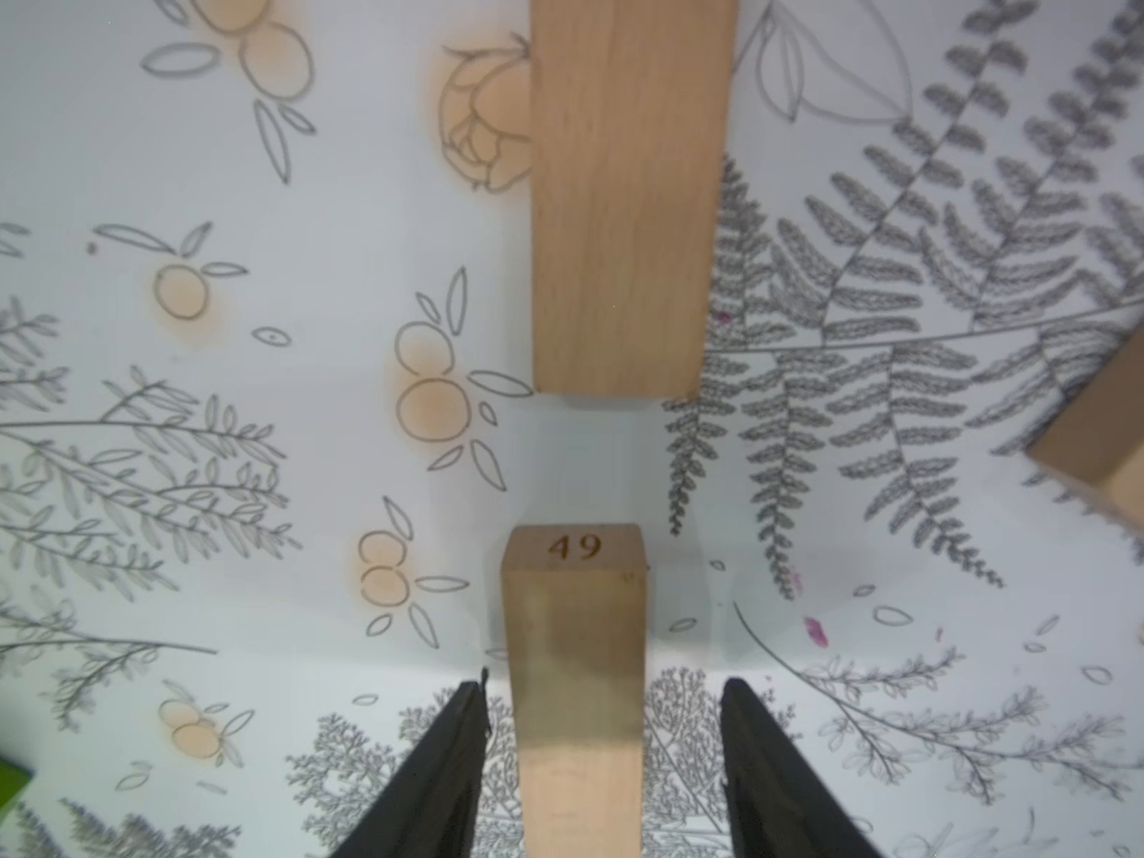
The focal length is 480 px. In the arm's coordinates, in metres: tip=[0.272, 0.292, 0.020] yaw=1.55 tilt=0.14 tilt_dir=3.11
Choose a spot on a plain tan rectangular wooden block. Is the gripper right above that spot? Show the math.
Plain tan rectangular wooden block: pixel (577, 567)
Where the gripper would land: (599, 706)
Gap right in the picture ≈ -0.005 m
Gap up in the picture ≈ 0.032 m
Picture right, in the arm's axes = (cos(yaw), sin(yaw)) = (cos(1.55), sin(1.55)) = (0.021, 1.000)
Picture up, in the arm's axes = (-sin(yaw), cos(yaw)) = (-1.000, 0.021)
Move = gap right · picture right + gap up · picture up = -0.005 · (0.021, 1.000) + 0.032 · (-1.000, 0.021) = (-0.032, -0.004) m
Target = tip + move = (0.272, 0.292) + (-0.032, -0.004) = (0.240, 0.288) m
Length of the move = √((-0.032)² + (-0.004)²) = 0.032 m
Lined up (within 0.02 m)? 0.032 ≥ 0.02, so no
